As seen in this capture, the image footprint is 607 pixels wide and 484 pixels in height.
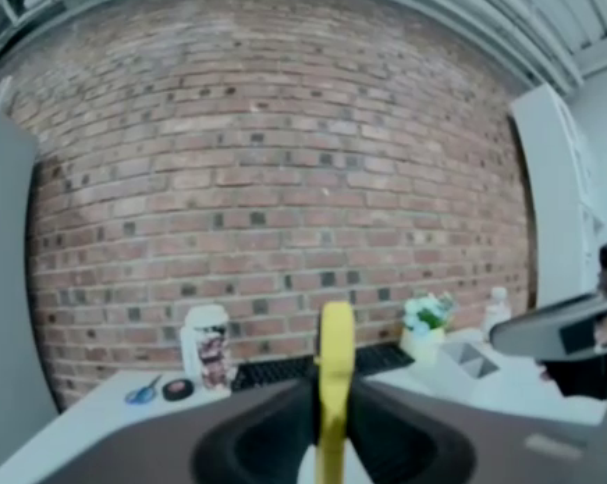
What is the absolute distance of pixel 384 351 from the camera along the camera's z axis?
48.7 cm

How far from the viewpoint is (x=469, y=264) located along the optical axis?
66.7 centimetres

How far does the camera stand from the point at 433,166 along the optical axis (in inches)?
26.76

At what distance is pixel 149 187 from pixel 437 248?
91.2 centimetres

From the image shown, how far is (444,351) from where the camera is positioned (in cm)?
34.9

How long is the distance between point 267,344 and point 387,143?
2.391ft

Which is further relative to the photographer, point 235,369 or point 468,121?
point 468,121

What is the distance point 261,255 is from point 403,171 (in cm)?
52.6

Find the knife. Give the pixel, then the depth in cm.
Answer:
(332, 423), 8.0 cm

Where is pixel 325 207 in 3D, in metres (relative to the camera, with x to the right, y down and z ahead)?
(0.060, -0.097, 0.595)

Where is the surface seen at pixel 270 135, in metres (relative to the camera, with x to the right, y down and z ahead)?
(-0.097, -0.309, 0.593)

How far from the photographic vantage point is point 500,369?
24.3 centimetres

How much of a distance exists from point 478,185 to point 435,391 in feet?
2.737

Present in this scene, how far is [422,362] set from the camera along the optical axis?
414mm

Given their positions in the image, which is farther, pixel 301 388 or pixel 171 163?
pixel 171 163

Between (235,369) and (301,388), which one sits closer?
(301,388)

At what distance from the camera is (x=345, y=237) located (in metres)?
0.596

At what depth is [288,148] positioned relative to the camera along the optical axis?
1.960 ft
